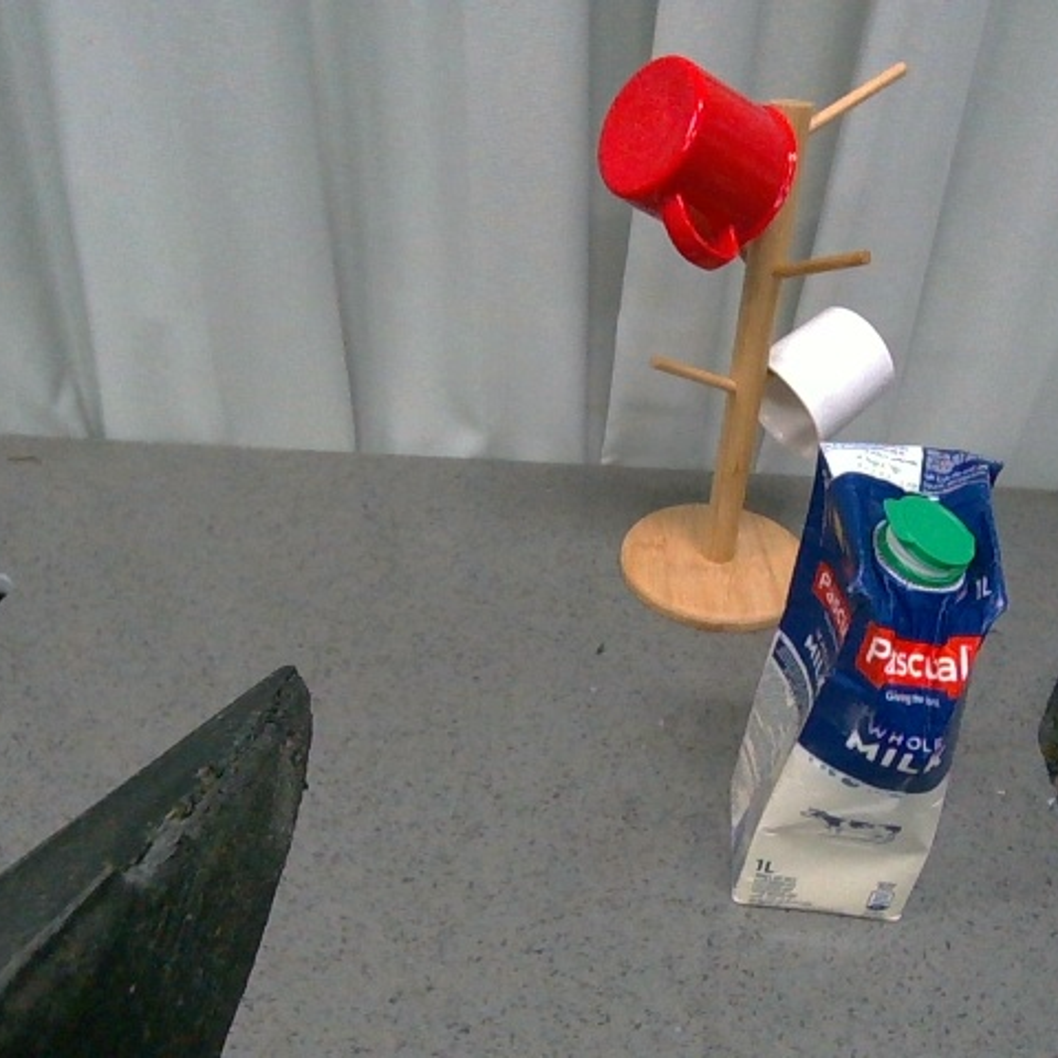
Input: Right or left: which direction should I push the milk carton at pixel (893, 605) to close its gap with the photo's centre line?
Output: Left.
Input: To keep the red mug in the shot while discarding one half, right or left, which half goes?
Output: Left.
